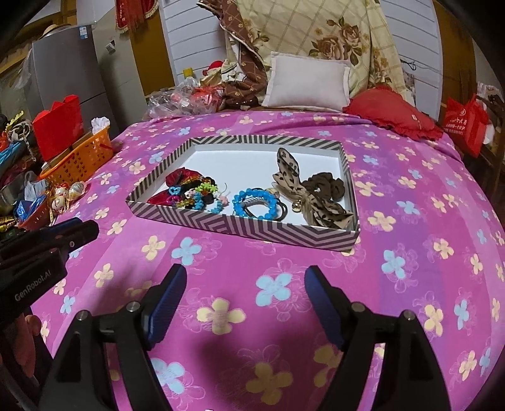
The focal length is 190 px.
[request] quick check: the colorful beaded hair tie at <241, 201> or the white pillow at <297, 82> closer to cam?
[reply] Going with the colorful beaded hair tie.
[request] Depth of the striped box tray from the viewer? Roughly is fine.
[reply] The camera is 0.19 metres from the striped box tray.
